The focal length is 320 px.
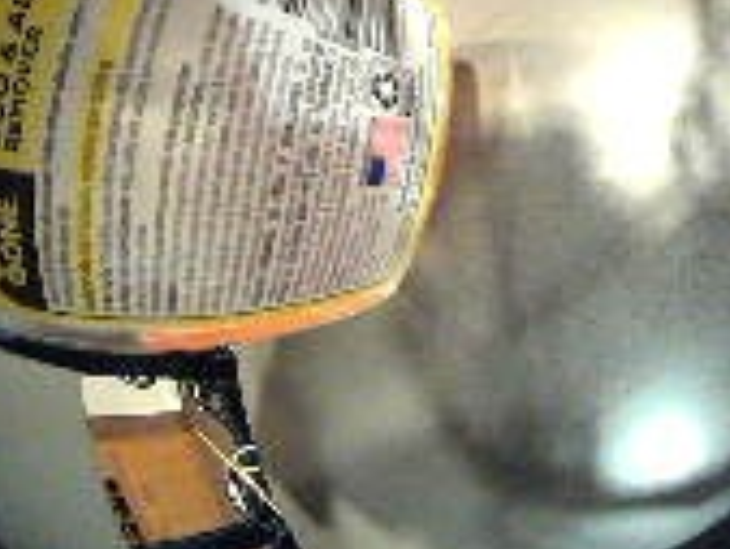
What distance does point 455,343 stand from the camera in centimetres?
9.8

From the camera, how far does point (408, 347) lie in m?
0.111

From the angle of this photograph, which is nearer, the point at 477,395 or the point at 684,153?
the point at 684,153

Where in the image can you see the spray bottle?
[153, 114]

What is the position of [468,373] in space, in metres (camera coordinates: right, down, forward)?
(0.029, 0.031, 0.096)

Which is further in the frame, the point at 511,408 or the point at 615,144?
the point at 511,408

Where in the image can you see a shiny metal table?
[693,179]

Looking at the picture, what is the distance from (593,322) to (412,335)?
5.5cm

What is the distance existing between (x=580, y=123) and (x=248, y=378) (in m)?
0.206

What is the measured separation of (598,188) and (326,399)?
13.0 cm

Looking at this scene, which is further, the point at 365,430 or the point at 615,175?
the point at 365,430

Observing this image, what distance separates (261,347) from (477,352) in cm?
12.4

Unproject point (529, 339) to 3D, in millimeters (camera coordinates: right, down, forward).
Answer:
(42, 20, 82)

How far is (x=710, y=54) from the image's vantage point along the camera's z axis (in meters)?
0.035

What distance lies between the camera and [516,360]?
86 millimetres

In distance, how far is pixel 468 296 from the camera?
3.67 inches

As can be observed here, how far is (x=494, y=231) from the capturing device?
85 mm

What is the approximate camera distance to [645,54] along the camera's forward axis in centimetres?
4.7

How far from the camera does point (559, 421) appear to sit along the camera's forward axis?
7.9 centimetres
